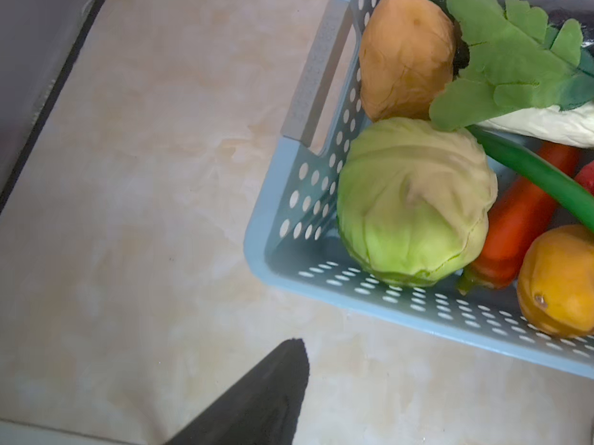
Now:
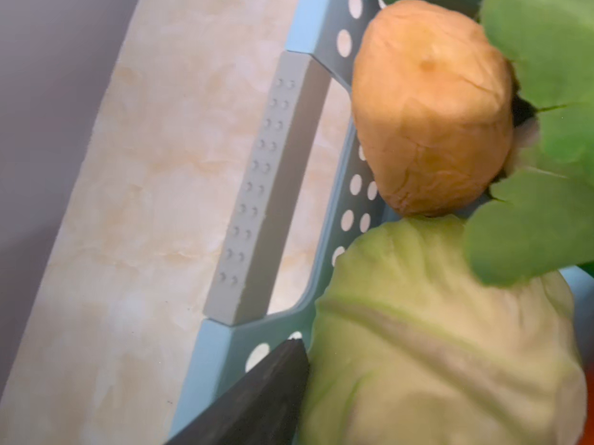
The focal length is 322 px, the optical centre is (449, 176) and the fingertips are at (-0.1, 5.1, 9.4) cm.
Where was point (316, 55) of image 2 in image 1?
[350, 4]
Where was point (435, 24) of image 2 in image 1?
[421, 3]
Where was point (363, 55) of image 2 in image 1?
[381, 10]
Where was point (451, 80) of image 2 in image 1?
[428, 32]
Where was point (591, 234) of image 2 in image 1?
[489, 107]
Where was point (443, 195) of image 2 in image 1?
[411, 107]
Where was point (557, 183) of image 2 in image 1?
[475, 86]
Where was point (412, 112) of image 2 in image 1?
[406, 46]
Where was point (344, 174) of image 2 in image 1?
[348, 87]
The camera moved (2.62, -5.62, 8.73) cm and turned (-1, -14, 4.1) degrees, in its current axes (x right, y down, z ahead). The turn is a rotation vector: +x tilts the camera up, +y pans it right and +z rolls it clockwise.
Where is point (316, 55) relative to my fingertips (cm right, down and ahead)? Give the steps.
Same point in image 1: (350, 4)
Lens distortion: small
Corrected for the turn = (350, 4) rotated by (1, 14, -4.1) degrees = (419, 10)
Parallax in x = 419 − 316 = 103 px
Pixels from centre = 419 − 449 = -30 px
Depth = (focal length × move right − pixels from centre × move ahead) / parallax = (322 × 2.62 − (-30) × 8.73) / 103 = (843.64 − (-261.9)) / 103 = 1105.54 / 103 = 10.7 cm
Right of the camera ≈ -4.5 cm
Down from the camera ≈ -3.8 cm
Offset = (right, down, depth) − fingertips = (-4.5, -3.8, 10.7) − (-0.1, 5.1, 9.4) = (-4.4, -8.9, 1.3) cm
Between the fingers? no
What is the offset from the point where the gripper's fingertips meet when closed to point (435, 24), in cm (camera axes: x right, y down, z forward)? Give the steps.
Same point in image 1: (421, 3)
Lens distortion: small
Corrected for the turn = (421, 3) rotated by (1, 14, -4.1) degrees = (487, -5)
Parallax in x = 487 − 435 = 52 px
Pixels from centre = 487 − 449 = 38 px
Depth = (focal length × move right − pixels from centre × move ahead) / parallax = (322 × 2.62 − 38 × 8.73) / 52 = (843.64 − 331.74) / 52 = 511.9 / 52 = 9.8 cm
Right of the camera ≈ -0.5 cm
Down from the camera ≈ -4.3 cm
Offset = (right, down, depth) − fingertips = (-0.5, -4.3, 9.8) − (-0.1, 5.1, 9.4) = (-0.4, -9.4, 0.4) cm
Between the fingers? no
